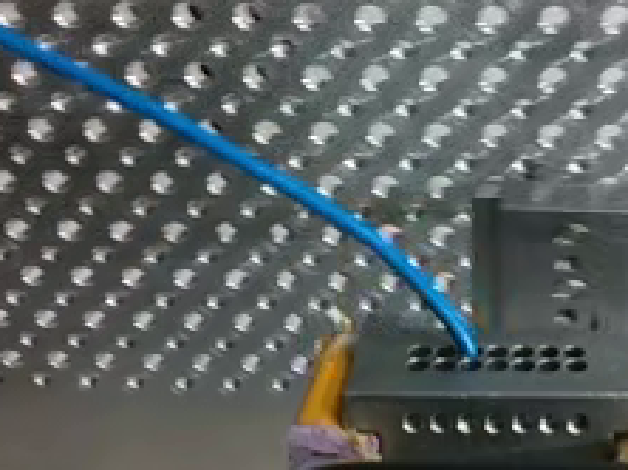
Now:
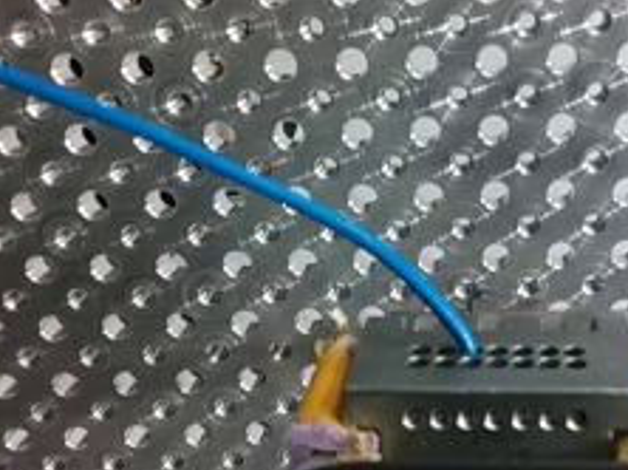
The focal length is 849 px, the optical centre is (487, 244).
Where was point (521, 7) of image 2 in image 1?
out of view
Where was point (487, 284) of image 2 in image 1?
[544, 160]
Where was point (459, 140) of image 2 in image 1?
[524, 28]
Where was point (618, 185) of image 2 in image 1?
out of view
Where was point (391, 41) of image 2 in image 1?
out of view
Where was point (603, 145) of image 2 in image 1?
out of view
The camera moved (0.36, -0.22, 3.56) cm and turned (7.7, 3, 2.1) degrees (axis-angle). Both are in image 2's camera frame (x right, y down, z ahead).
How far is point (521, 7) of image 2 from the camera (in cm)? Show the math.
In image 1: out of view, so can't triangulate
Depth by eye ≈ 23.8 cm
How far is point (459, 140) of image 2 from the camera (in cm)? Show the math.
In image 1: (524, 28)
Lens distortion: small
Without the rotation = (524, 28) rotated by (-7.7, -3, -2.1) degrees = (473, 146)
Disparity in x = 473 - 459 = 14 px
Pixels from centre = 473 - 487 = -14 px
Depth = (focal length · move right - pixels from centre · move ahead) / disparity = (849 · 0.36 - (-14) · 3.56) / 14 = (305.64 - (-49.84)) / 14 = 355.48 / 14 = 25.4 cm
